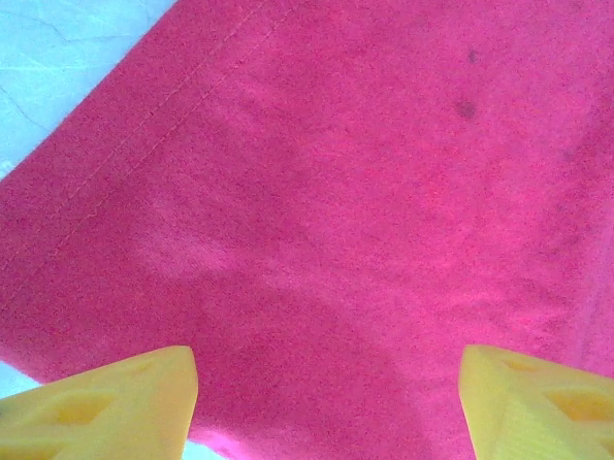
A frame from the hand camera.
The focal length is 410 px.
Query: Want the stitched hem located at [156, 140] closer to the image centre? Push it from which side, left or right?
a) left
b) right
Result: a
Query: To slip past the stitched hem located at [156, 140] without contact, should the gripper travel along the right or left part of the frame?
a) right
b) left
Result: a
